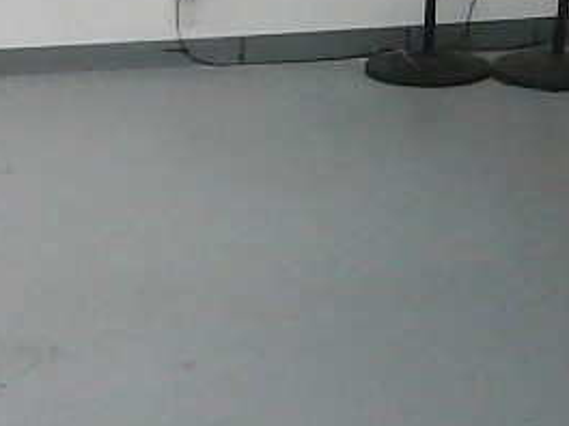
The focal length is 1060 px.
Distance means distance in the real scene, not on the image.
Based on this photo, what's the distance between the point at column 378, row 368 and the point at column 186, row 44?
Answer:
distance from the point at column 378, row 368 to the point at column 186, row 44 is roughly 2.04 m
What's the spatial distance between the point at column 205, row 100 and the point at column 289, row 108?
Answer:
The actual distance between the point at column 205, row 100 and the point at column 289, row 108 is close to 0.28 m.
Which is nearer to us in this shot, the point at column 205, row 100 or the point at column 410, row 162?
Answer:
In the comparison between the point at column 205, row 100 and the point at column 410, row 162, the closer to the camera is the point at column 410, row 162.
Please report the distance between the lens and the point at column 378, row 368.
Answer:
The point at column 378, row 368 lies at roughly 1.87 m from the camera.
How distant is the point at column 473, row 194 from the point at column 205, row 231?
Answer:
The segment joining the point at column 205, row 231 and the point at column 473, row 194 has a length of 0.66 m.
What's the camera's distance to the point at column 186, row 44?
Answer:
The camera is separated from the point at column 186, row 44 by 3.65 m.
